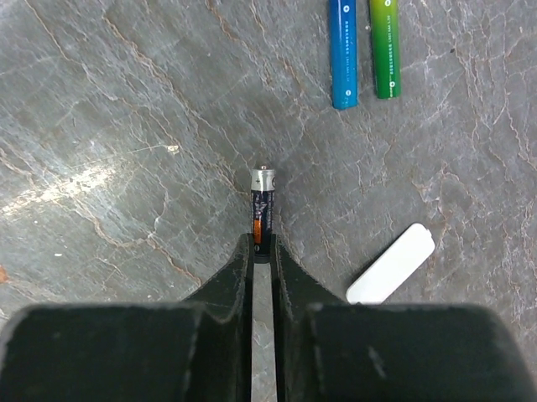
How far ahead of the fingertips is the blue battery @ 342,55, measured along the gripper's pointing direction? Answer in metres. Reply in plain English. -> The forward offset of the blue battery @ 342,55 from the gripper's fingertips along the tool axis is 0.046 metres.
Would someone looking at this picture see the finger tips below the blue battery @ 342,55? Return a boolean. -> True.
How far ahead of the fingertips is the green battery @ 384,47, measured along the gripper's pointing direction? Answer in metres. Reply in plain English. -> The forward offset of the green battery @ 384,47 from the gripper's fingertips along the tool axis is 0.052 metres.
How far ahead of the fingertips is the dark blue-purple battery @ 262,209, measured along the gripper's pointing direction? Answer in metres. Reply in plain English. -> The forward offset of the dark blue-purple battery @ 262,209 from the gripper's fingertips along the tool axis is 0.007 metres.
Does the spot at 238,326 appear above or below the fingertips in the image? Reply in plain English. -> In the image, the spot at 238,326 is below the fingertips.
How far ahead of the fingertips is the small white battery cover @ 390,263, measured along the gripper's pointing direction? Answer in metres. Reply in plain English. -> The forward offset of the small white battery cover @ 390,263 from the gripper's fingertips along the tool axis is 0.009 metres.
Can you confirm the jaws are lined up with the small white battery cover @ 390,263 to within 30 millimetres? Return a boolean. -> False
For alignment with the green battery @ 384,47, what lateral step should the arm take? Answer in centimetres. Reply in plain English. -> The lateral move that lines the hand up with the green battery @ 384,47 is 5.1 centimetres right.
